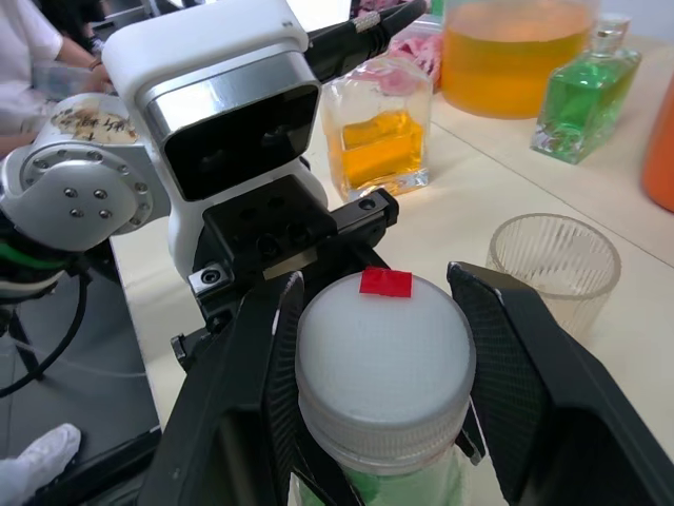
1. Set the gripper width for the white cap: how wide is it? Reply in plain English.
About 3.4 cm across.
2. Distance of the small green bottle relative to the white cap? Reply in plain English.
That's roughly 43.1 cm.
3. I want to know how far the small green bottle is from the camera. Reply in plain English.
It's 39.6 cm away.
